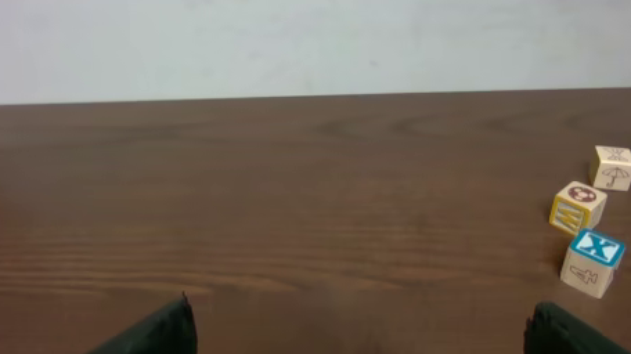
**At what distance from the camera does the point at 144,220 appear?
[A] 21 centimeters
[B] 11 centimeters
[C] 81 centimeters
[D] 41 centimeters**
[D] 41 centimeters

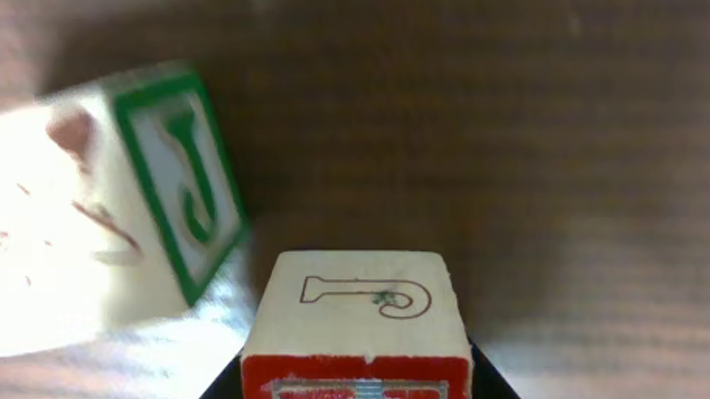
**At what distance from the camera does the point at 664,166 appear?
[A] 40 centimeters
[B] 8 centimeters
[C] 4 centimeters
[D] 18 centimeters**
[B] 8 centimeters

